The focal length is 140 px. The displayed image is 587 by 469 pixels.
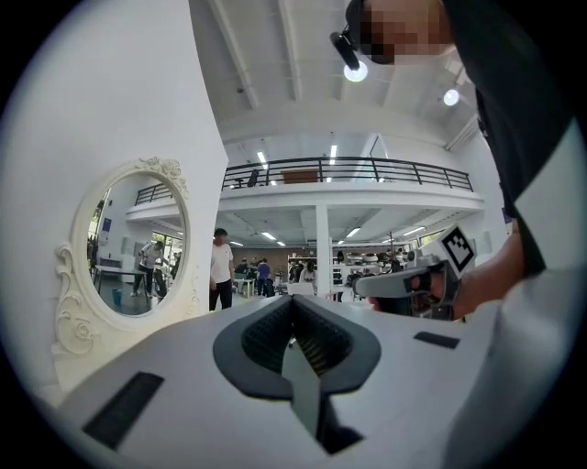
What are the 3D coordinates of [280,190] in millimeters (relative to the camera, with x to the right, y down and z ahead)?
(-257, -873, 2819)

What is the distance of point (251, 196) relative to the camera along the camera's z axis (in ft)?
9.577

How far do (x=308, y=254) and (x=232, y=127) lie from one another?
5.339m

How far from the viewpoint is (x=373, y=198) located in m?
2.623

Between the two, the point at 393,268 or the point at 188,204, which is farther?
the point at 393,268

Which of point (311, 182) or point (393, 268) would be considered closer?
point (393, 268)

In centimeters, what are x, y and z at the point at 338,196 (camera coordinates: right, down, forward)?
(94.8, -72.0, 269.7)

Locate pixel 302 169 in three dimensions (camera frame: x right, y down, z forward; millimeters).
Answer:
(242, -1565, 3263)

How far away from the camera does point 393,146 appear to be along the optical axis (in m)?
3.331

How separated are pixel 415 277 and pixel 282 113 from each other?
4647 millimetres

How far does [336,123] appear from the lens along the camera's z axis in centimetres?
321.2

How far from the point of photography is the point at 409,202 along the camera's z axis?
253.7 centimetres

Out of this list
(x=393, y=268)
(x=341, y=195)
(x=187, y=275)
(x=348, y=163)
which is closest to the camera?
(x=187, y=275)

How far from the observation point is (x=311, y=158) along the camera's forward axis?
3171 mm

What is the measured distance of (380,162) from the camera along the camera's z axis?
303.0 cm

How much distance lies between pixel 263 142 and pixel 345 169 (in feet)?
8.988

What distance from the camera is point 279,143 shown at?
3999 millimetres

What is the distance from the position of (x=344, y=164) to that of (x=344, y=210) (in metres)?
1.199

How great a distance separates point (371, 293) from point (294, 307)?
0.142 metres

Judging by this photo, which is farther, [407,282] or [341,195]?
[341,195]

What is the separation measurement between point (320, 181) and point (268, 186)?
1187mm

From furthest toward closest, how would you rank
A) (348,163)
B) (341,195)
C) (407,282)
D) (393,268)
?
(348,163), (341,195), (393,268), (407,282)

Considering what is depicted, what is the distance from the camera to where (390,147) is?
3333 mm
